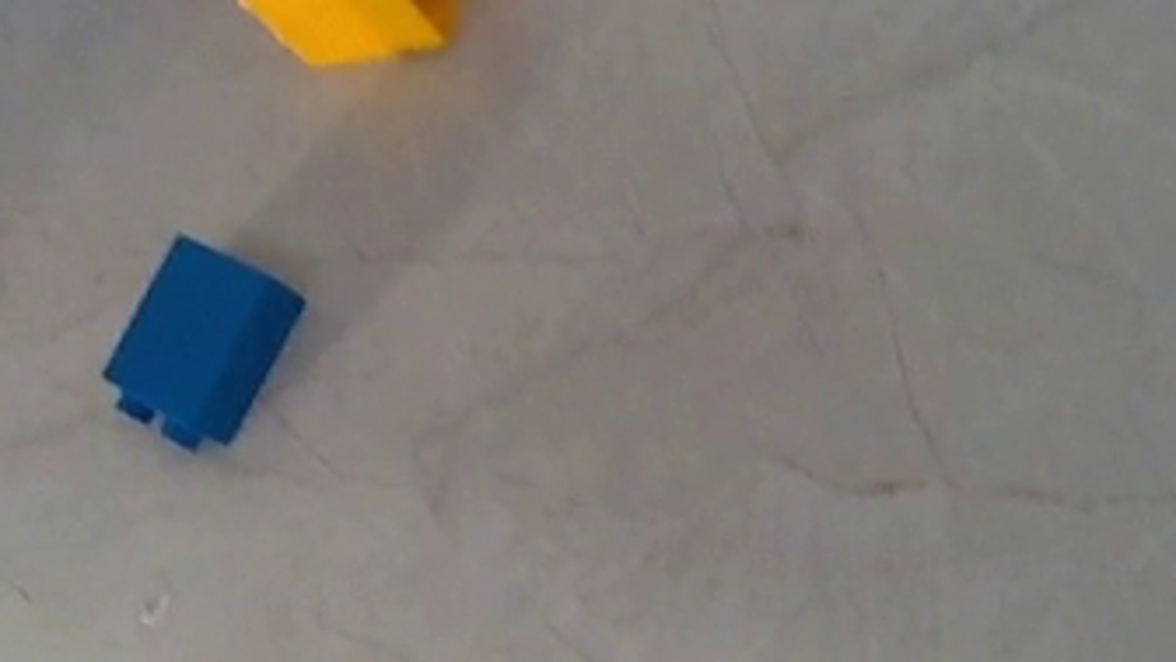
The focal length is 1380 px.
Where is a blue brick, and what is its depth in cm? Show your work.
Position in the image: (197, 345)
Opposite edges: (156, 426), (245, 263)
Span in pixels = √((245 - 156)² + (426 - 263)²) = 186 px
Physical span ≈ 4.1 cm
Distance = focal length × physical span / span in pixels = 1380 × 4.1 / 186 = 30.4 cm
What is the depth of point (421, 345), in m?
0.30
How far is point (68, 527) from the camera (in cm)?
33.1
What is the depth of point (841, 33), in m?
0.27
